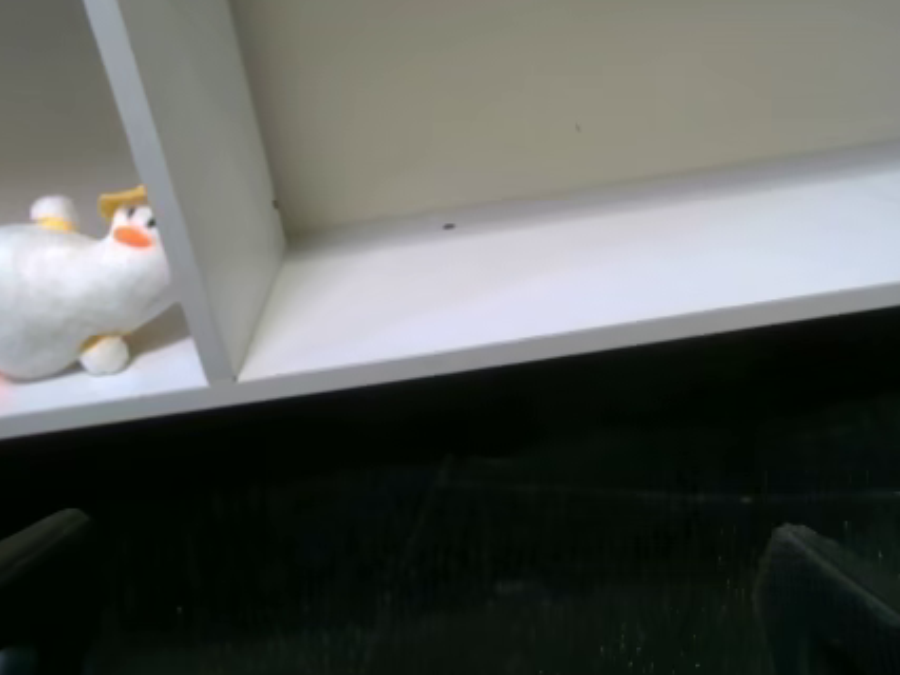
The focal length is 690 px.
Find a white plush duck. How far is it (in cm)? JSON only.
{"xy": [51, 290], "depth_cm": 33.4}
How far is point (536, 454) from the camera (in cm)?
37.4
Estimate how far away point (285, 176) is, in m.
0.467
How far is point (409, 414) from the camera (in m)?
0.423
